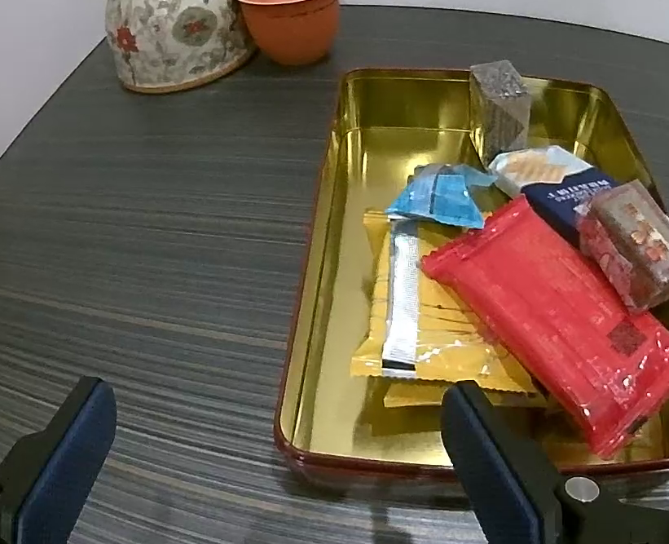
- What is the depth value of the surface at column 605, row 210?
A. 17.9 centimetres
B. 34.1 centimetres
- A.
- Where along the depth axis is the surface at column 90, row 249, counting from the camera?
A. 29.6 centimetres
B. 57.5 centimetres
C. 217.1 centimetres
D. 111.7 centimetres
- A.
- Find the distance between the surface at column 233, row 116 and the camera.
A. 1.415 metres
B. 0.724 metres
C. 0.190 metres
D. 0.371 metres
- D.
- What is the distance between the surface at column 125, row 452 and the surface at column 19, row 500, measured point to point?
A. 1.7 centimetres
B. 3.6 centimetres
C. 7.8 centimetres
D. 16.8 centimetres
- D.
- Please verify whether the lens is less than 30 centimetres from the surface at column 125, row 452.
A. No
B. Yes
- B.
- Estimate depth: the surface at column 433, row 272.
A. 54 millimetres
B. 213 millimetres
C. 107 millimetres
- B.
